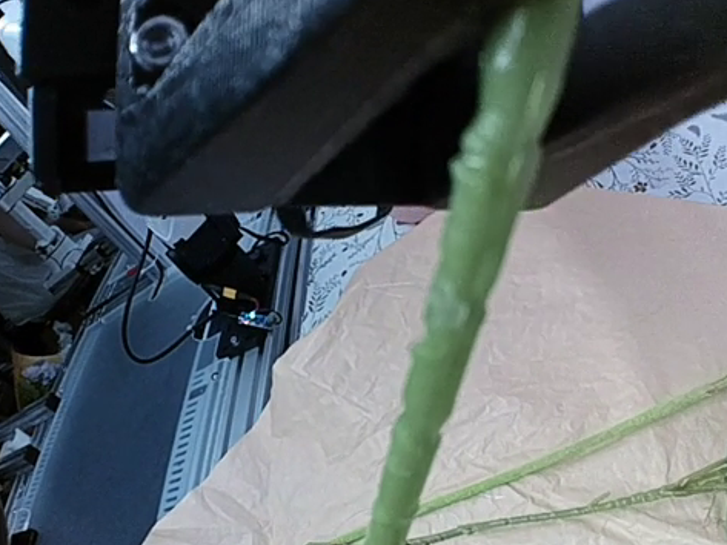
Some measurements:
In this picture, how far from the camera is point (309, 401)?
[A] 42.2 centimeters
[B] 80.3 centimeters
A
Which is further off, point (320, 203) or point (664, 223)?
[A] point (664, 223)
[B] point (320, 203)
A
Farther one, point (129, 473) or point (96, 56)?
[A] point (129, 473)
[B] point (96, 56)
A
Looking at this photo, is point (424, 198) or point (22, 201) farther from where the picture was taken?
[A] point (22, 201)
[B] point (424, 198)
A
